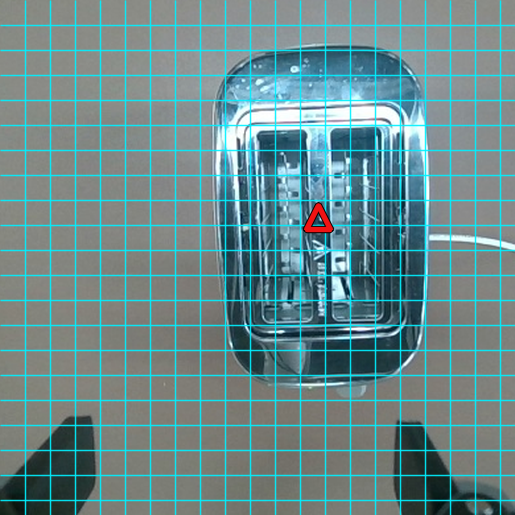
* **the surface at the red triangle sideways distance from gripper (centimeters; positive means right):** 3.8
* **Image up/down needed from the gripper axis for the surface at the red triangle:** up
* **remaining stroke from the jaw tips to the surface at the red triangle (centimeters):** 21.2
